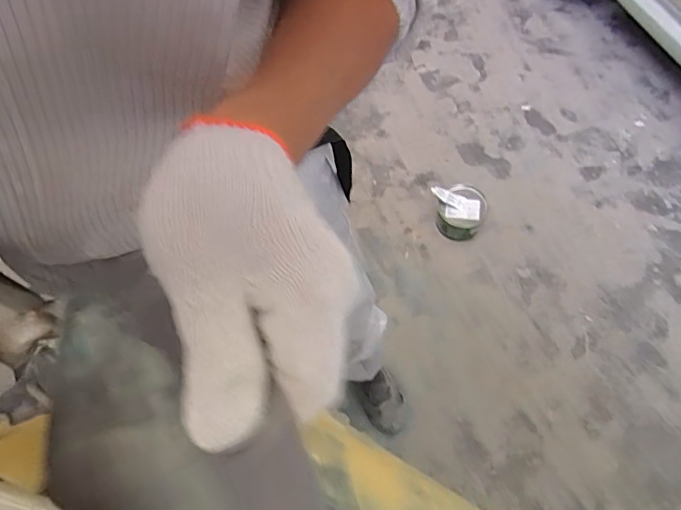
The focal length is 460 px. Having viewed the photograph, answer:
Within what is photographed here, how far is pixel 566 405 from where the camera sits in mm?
1178

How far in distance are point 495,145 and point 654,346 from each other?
775 millimetres

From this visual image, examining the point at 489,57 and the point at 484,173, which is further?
the point at 489,57

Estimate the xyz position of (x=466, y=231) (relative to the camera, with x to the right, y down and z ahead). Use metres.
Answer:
(0.375, -0.069, 1.333)

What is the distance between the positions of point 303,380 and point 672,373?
4.674 feet

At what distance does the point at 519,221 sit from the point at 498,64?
0.627m

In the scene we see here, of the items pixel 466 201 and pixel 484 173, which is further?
pixel 484 173

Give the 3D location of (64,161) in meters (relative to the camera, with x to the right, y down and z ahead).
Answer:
(-0.165, -0.056, 0.289)

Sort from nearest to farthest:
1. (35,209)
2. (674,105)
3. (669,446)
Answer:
(35,209), (669,446), (674,105)

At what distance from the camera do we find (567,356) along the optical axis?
48.01 inches

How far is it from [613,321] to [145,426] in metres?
1.354

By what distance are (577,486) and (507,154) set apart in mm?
990

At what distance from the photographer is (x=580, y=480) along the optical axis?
1114 millimetres

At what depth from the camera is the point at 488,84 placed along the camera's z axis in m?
1.610

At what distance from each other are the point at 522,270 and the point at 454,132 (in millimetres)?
546

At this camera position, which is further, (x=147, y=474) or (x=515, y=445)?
(x=515, y=445)

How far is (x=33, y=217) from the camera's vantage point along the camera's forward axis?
307mm

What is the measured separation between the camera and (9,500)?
0.377ft

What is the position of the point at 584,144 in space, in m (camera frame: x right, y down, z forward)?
(0.816, -0.367, 1.476)

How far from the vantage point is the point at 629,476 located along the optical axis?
1.099m

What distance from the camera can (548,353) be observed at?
1220 millimetres

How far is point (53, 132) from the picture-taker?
0.902ft

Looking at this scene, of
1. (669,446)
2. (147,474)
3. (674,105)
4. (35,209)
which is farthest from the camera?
(674,105)
